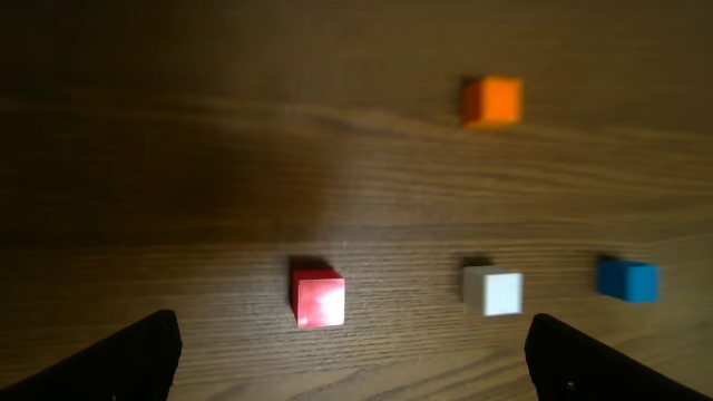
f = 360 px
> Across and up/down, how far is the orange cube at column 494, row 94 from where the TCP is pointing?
Right: 3.3 inches / up: 1.4 inches
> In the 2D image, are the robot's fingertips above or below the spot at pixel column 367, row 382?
Above
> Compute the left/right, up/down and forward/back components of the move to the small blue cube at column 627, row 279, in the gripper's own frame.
Right: 7.7 inches / down: 3.5 inches / forward: 5.5 inches
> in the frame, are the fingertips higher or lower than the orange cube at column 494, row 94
Lower
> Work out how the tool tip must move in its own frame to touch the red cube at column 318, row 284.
Left: 0.8 inches / down: 2.0 inches / forward: 3.2 inches
